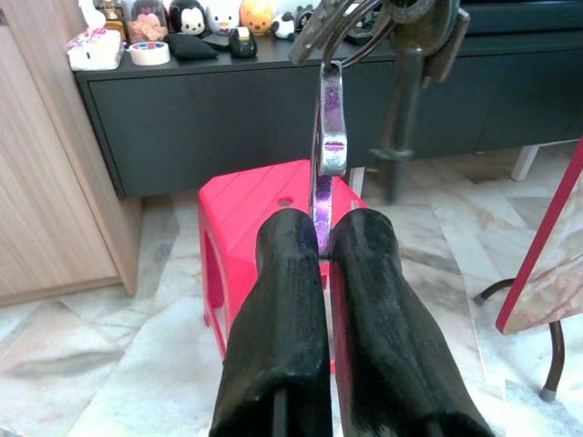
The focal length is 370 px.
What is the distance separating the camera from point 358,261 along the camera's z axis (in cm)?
7.6

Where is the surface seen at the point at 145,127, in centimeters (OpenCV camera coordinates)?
(-37.8, -22.6, 92.5)

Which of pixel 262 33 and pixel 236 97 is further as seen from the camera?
pixel 262 33

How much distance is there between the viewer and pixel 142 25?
0.982m

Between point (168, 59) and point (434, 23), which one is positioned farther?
point (168, 59)

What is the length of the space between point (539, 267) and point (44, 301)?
117.8cm

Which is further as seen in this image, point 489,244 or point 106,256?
point 489,244

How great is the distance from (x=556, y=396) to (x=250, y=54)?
1.091m

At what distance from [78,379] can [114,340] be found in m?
0.111

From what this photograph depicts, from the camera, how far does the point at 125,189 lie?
1012 mm

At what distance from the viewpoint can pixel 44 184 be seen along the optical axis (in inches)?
30.54

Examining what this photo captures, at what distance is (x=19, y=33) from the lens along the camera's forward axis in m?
0.618

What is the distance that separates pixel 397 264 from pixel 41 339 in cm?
111.7

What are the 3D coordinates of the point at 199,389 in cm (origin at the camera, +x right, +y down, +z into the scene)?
(-21.8, 39.0, 83.0)

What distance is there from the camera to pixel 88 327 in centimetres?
95.2

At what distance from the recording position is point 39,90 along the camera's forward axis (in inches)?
26.36

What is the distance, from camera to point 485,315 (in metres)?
0.995

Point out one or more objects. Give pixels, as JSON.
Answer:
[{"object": "keys", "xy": [408, 100]}]
